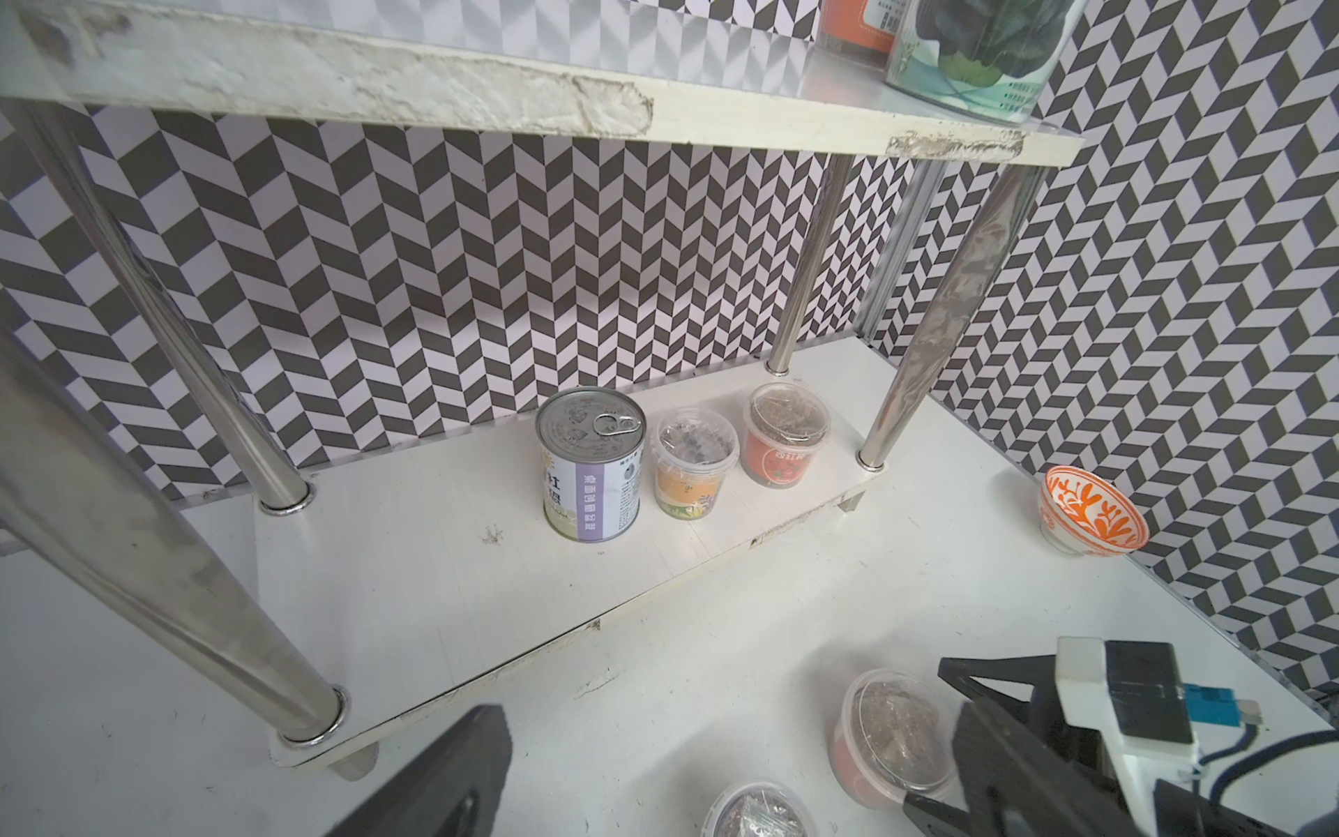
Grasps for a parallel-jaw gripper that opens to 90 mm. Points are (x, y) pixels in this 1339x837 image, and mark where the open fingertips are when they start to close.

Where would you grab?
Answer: [[524, 450], [650, 456]]

